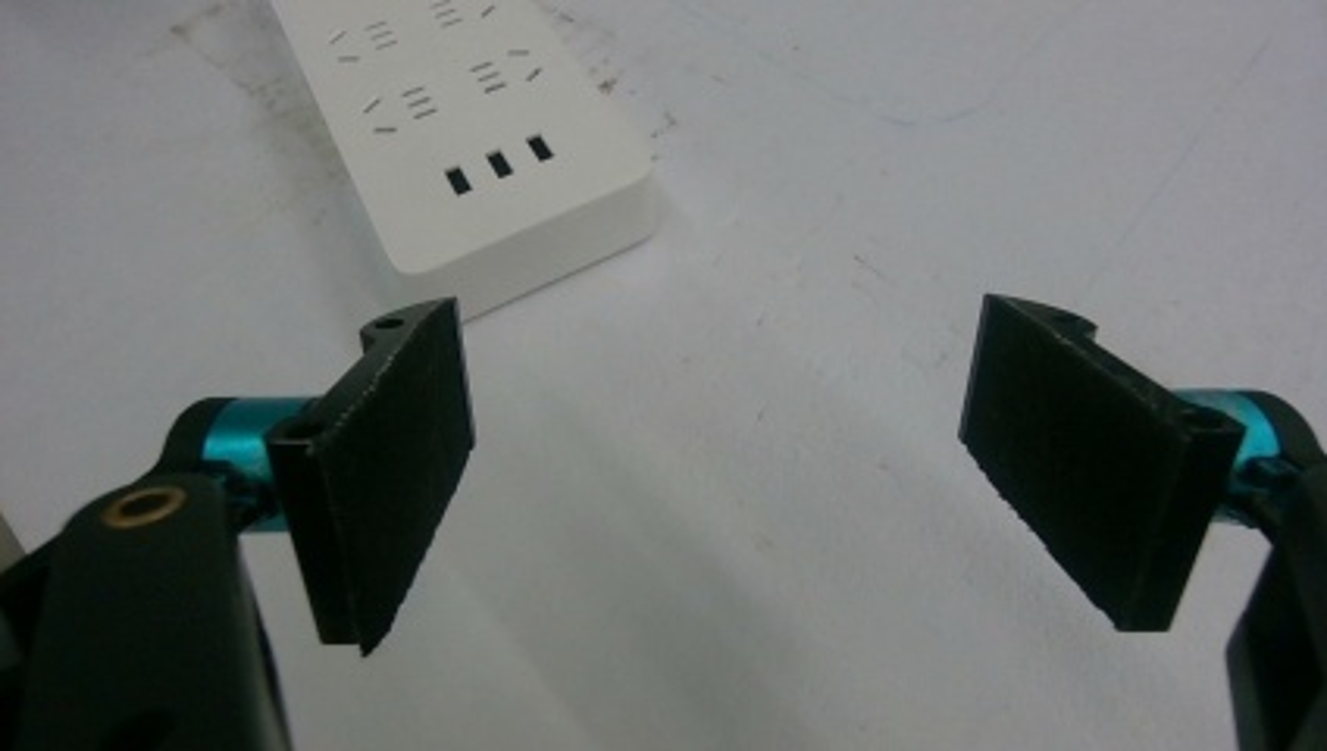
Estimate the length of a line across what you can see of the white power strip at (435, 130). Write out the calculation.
Actual span ≈ 8.4 cm
Endpoints: (348, 170), (576, 67)
Apparent span = √((576 − 348)² + (170 − 67)²) = 250 px
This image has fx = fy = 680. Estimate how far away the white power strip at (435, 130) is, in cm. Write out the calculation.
Distance = focal length × actual span ÷ apparent span = 680 × 8.4 ÷ 250 = 22.8 cm
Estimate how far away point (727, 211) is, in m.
0.242
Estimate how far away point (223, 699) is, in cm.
4.7
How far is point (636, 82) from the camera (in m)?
0.276
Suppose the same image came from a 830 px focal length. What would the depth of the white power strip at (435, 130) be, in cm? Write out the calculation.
Distance = focal length × actual span ÷ apparent span = 830 × 8.4 ÷ 250 = 27.9 cm
